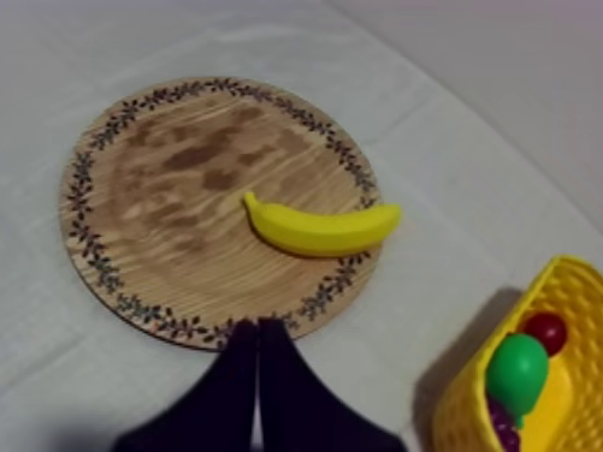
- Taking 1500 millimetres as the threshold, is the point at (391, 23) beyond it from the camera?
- No.
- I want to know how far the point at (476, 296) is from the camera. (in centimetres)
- 44.4 centimetres.
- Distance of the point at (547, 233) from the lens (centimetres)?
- 51.9 centimetres.
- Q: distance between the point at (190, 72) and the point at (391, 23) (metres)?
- 0.301 metres.
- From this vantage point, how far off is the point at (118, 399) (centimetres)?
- 31.1 centimetres.
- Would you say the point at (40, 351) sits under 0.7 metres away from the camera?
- Yes.
